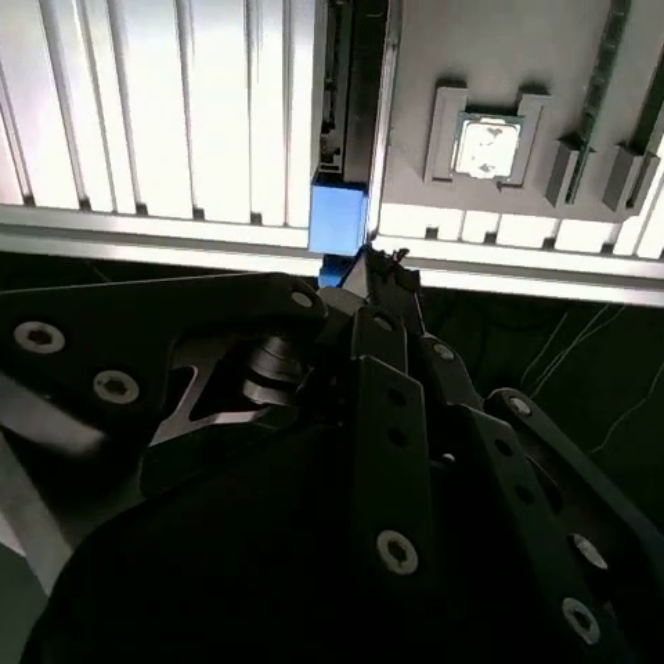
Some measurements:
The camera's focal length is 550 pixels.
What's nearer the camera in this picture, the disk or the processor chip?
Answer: the disk
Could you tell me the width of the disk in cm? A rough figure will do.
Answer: 2 centimeters
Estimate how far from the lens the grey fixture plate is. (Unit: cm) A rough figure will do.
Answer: 30 centimeters
